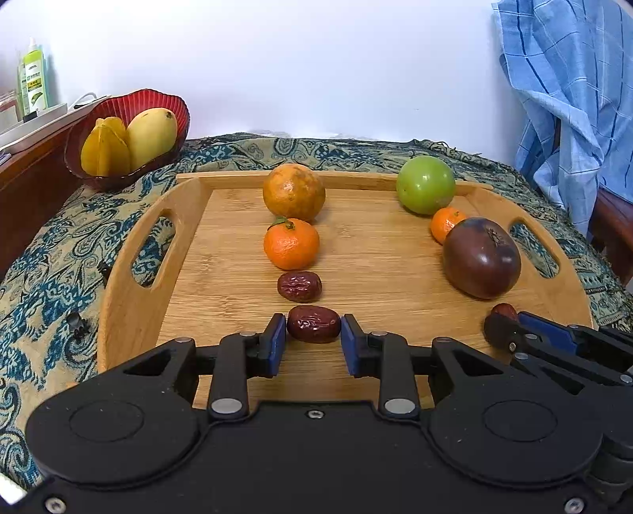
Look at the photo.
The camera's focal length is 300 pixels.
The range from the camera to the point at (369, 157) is 43.8 centimetres.
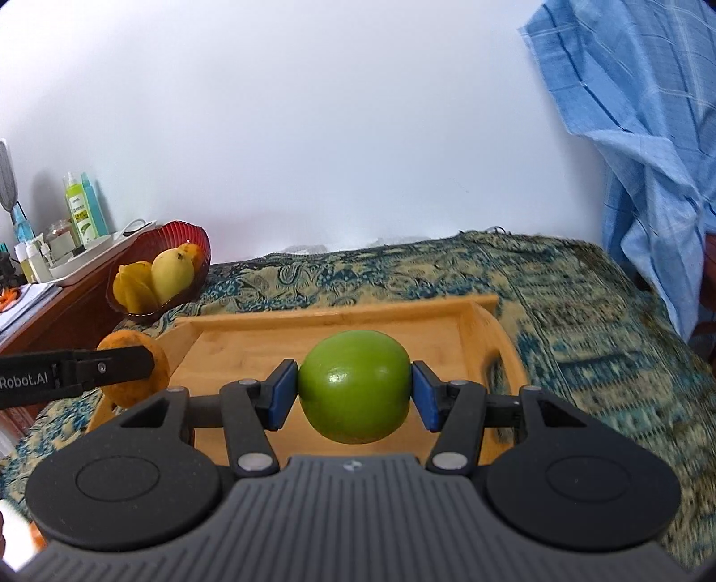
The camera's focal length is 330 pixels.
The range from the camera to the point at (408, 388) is 12.8 centimetres.
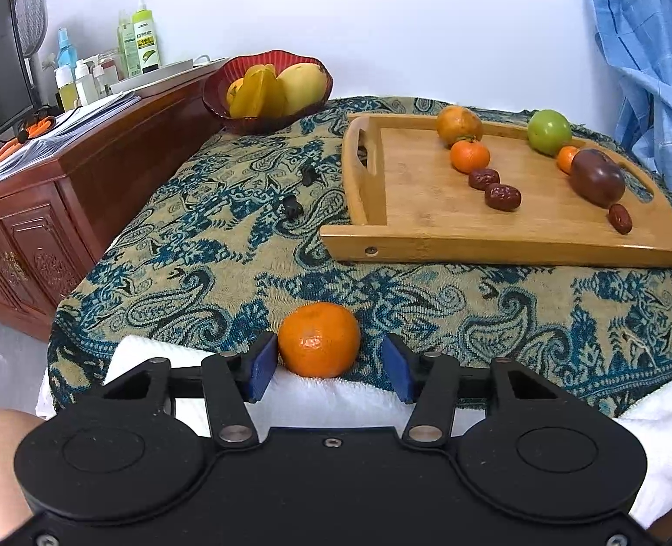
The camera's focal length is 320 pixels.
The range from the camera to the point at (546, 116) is 29.6 centimetres.
